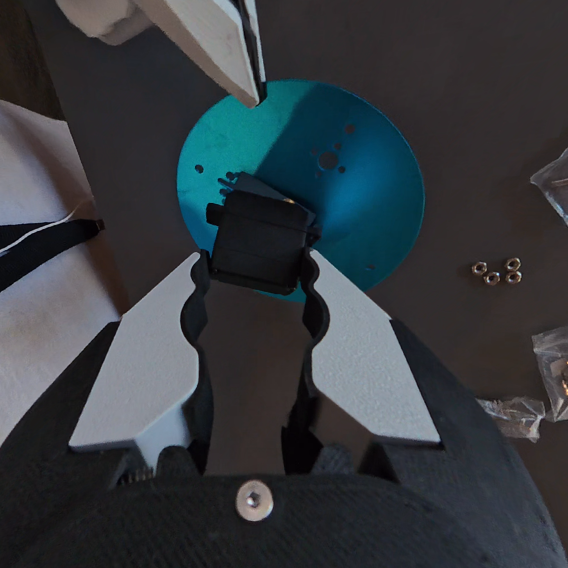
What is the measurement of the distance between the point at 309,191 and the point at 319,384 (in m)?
0.093

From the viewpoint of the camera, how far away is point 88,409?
65mm

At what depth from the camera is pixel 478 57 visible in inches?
5.99

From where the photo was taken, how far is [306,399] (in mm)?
76

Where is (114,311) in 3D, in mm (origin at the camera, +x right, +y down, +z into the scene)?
(-124, 20, 219)

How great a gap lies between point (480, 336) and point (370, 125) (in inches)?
5.71

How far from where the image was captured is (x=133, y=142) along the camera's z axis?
0.584 ft

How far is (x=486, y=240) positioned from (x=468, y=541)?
165mm

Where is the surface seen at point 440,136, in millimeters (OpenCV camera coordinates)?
(77, -74, 164)

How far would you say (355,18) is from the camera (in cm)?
15.1

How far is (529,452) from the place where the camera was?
218 millimetres

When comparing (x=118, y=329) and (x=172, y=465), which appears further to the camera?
(x=118, y=329)

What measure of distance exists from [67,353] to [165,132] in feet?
0.488

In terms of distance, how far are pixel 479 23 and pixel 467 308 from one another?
5.48 inches

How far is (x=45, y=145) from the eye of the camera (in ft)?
0.655

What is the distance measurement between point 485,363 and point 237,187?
179mm

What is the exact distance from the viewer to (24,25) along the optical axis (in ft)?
3.664

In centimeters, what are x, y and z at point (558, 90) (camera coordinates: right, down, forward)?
(12.4, -8.9, 15.4)

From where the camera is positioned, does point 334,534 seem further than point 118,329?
No

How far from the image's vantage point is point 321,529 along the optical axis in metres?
0.048
